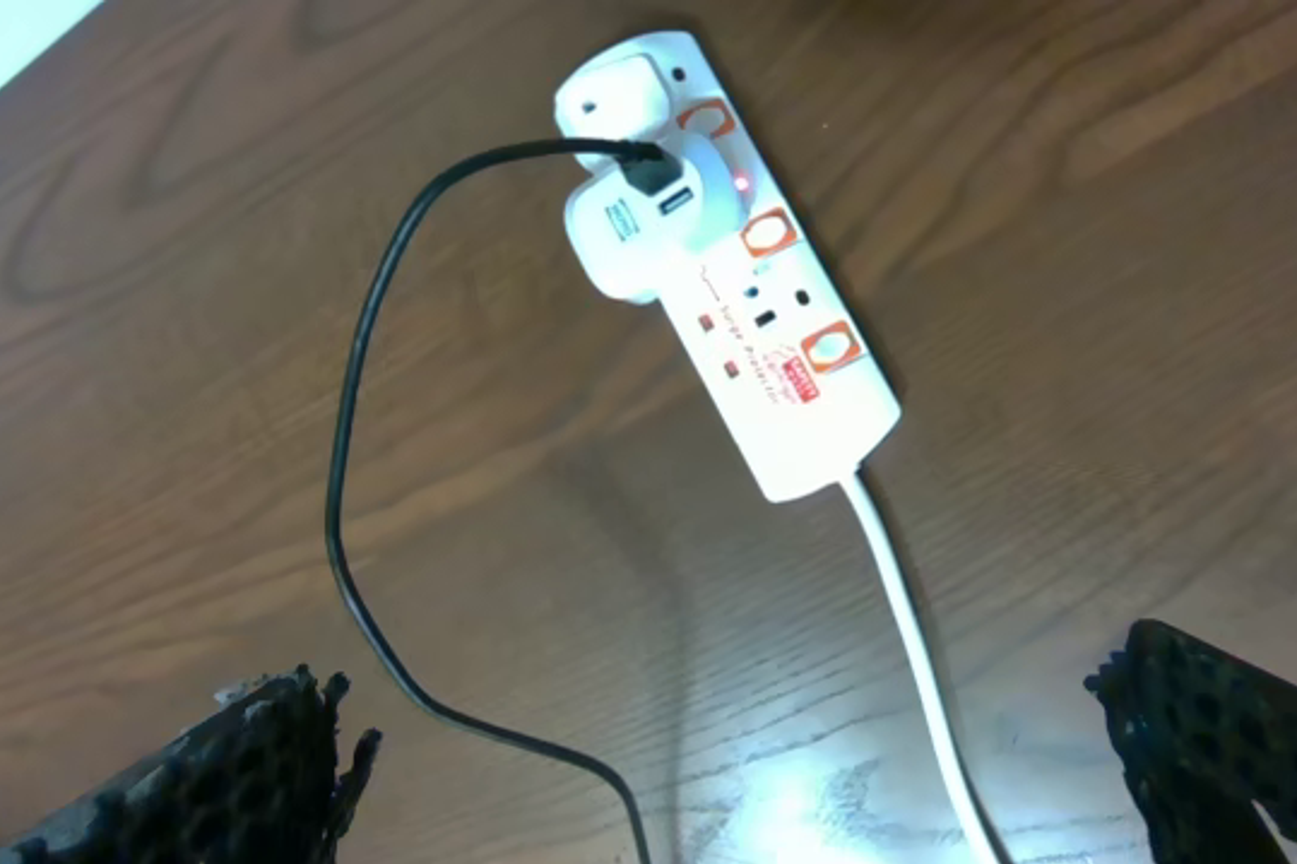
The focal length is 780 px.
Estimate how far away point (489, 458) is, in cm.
37.9
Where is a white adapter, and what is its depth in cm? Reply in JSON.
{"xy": [691, 244], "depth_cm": 30.0}
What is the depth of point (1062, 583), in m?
0.317
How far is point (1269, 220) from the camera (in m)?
0.295
